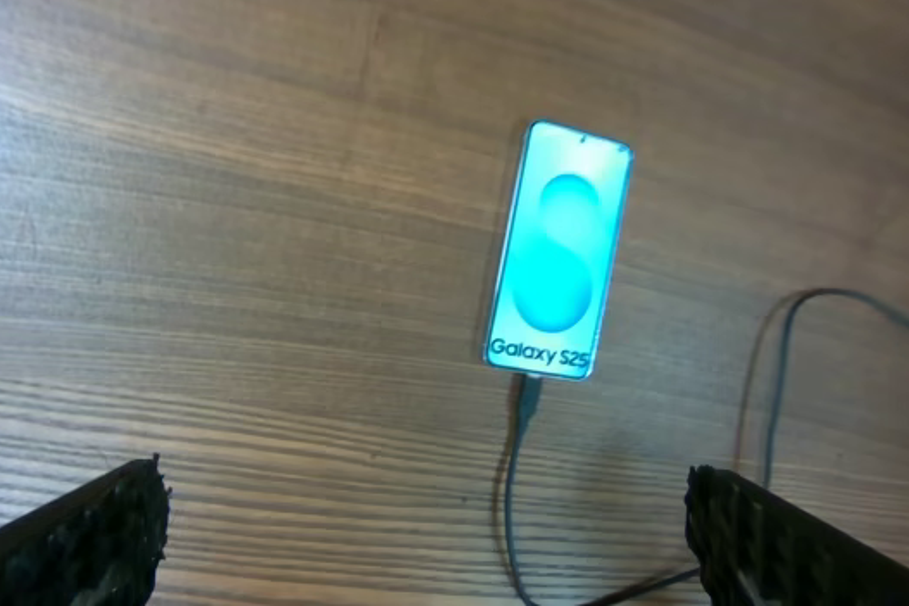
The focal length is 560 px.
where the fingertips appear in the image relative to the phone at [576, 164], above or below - Below.
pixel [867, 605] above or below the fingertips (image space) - Below.
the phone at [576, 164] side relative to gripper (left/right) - Right.
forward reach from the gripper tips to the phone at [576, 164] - 26.2 cm.
